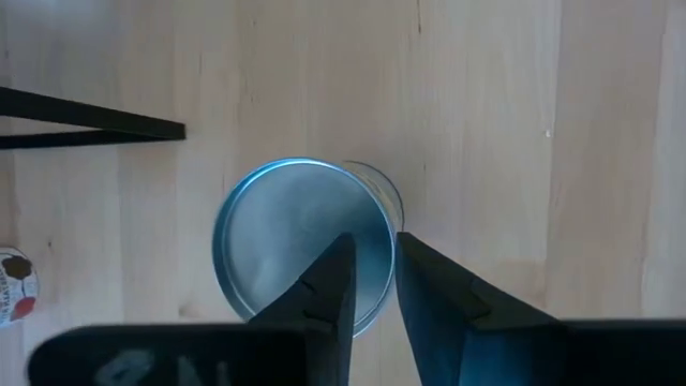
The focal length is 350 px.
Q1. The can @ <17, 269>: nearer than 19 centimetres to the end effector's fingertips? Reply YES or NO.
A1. NO

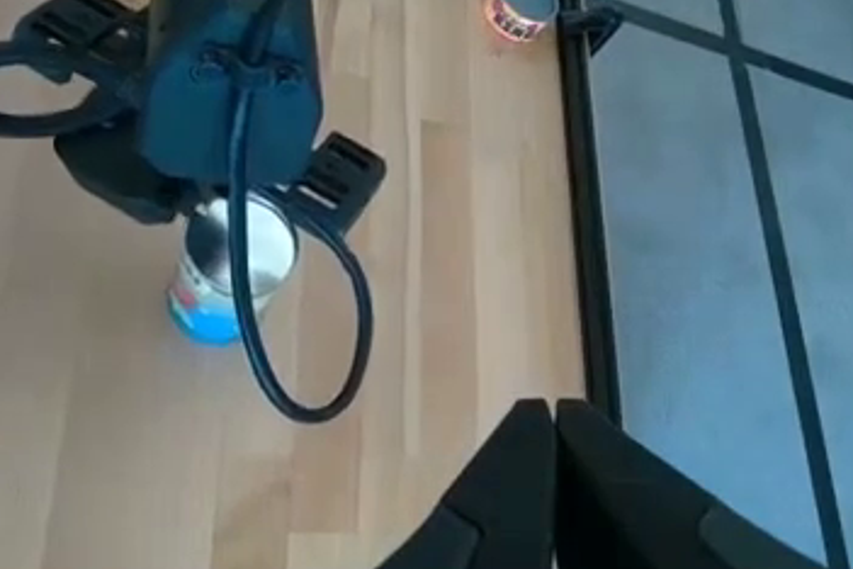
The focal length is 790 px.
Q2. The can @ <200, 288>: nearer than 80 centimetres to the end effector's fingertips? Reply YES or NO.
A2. YES

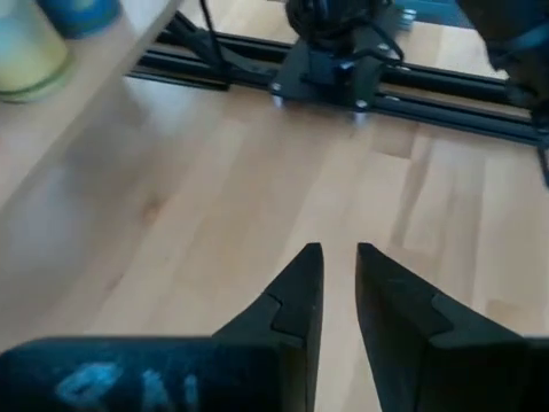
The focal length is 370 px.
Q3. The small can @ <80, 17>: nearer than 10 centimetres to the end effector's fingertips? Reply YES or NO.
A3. NO

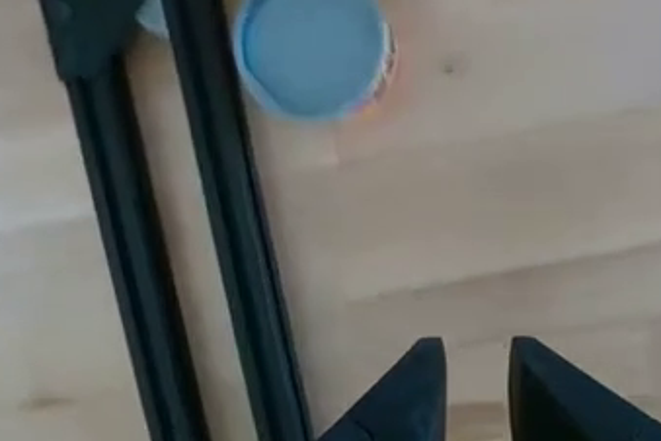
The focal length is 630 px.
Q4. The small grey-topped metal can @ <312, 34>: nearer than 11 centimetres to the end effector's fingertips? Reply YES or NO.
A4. NO

